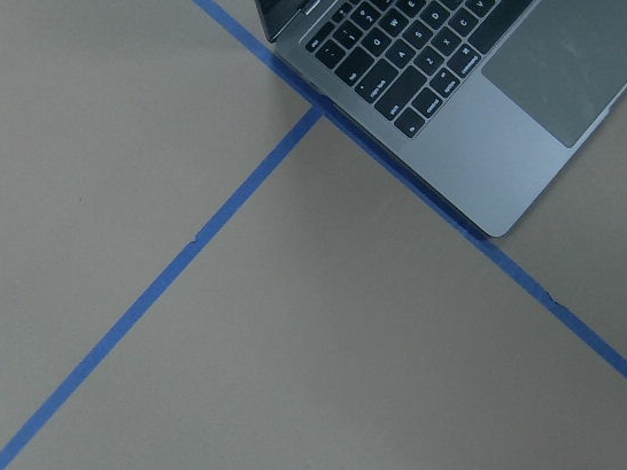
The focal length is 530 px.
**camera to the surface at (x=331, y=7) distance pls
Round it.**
39 centimeters.

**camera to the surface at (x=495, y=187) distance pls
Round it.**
38 centimeters.

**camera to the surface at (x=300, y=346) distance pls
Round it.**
37 centimeters.

